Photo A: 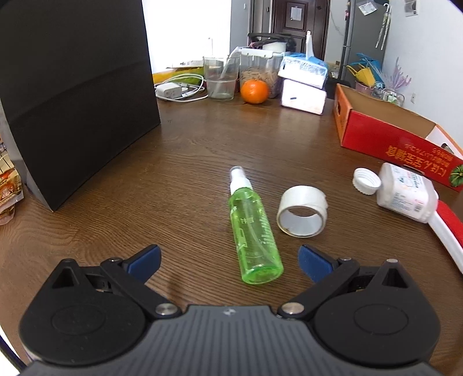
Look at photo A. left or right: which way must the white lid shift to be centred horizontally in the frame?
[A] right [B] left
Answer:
[B]
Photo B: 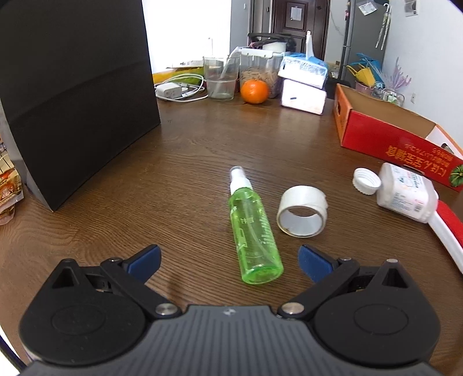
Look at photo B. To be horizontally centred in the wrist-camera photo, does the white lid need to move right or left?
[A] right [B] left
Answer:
[B]
